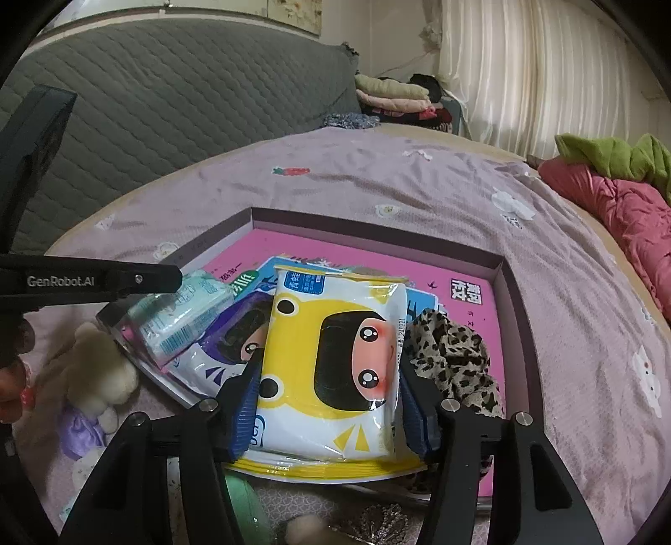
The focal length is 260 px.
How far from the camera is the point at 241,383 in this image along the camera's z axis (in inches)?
3.42

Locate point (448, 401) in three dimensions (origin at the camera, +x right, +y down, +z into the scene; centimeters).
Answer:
(3.8, 3.8, 7.3)

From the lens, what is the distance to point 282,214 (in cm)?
29.5

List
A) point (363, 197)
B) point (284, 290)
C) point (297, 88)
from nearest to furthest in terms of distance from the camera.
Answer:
point (284, 290) → point (363, 197) → point (297, 88)

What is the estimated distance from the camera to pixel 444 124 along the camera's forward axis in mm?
1428

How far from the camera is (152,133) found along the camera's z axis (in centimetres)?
46.7

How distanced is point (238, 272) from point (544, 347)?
289mm

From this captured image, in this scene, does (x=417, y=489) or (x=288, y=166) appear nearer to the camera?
(x=417, y=489)

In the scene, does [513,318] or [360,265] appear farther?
[360,265]

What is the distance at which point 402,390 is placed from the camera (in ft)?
0.29

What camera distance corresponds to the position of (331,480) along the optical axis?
74 millimetres

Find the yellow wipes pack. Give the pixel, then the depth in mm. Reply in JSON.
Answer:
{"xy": [335, 361], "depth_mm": 106}

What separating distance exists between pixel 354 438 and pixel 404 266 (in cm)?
19.4

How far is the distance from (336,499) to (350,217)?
304 mm

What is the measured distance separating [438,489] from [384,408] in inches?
1.98

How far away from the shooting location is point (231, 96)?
0.64 metres

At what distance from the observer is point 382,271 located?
0.24m

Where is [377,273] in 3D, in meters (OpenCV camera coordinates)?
(0.044, -0.012, 0.241)
